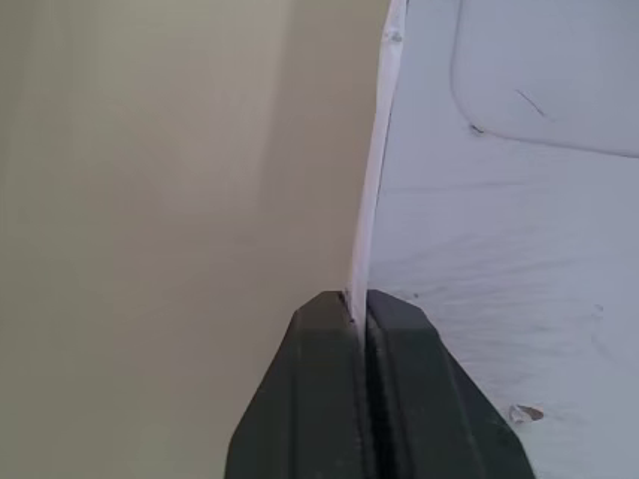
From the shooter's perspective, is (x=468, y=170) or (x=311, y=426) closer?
(x=311, y=426)

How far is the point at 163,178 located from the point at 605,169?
0.083m

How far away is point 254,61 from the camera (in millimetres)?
115

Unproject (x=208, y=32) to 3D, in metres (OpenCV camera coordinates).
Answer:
(-0.022, -0.040, 0.115)

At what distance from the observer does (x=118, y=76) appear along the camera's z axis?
0.372ft

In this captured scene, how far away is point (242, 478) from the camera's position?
6.0cm

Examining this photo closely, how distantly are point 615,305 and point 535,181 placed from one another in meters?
0.027

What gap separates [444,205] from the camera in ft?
0.361

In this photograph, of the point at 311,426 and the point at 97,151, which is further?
the point at 97,151

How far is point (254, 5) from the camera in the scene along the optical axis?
0.116m

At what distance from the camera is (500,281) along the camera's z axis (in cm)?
10.9

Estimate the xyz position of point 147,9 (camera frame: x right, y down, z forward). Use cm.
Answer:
(-3.4, -4.5, 11.5)

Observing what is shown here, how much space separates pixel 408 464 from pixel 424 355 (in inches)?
0.63

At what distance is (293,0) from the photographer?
11.6 centimetres

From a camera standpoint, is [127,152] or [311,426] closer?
[311,426]

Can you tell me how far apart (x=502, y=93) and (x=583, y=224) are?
0.094 feet

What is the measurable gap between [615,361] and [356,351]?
61mm

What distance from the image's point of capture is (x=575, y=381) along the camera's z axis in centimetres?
10.8

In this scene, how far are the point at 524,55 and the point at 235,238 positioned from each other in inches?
2.54

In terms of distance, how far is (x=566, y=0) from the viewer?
116 millimetres

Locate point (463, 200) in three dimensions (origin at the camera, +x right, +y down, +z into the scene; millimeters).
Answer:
(27, -7, 110)
